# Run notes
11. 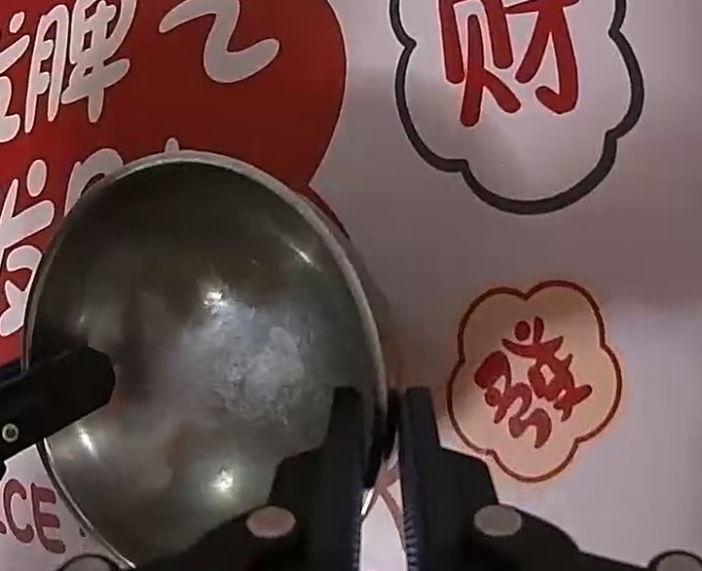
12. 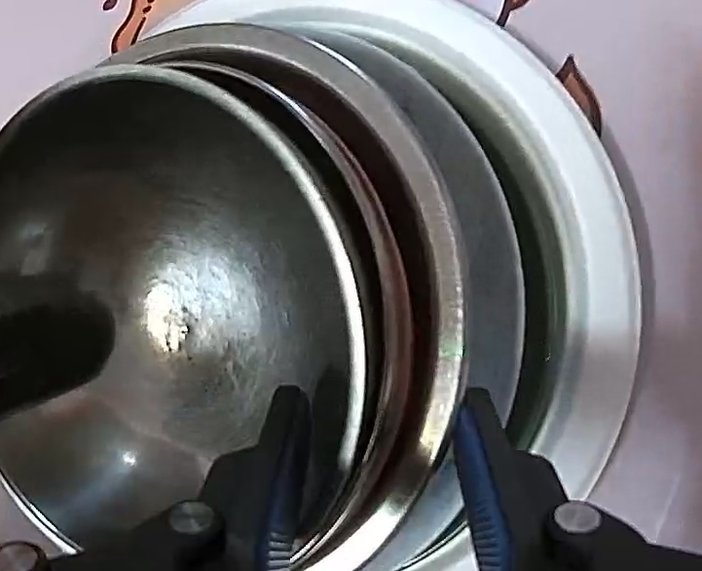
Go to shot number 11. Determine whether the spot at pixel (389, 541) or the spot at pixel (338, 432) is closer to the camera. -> spot at pixel (338, 432)
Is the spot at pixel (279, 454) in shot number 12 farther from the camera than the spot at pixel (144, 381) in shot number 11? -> no
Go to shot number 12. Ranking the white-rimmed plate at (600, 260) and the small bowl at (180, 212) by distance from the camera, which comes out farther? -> white-rimmed plate
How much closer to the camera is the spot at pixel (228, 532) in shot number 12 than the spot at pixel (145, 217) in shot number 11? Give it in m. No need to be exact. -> 0.08
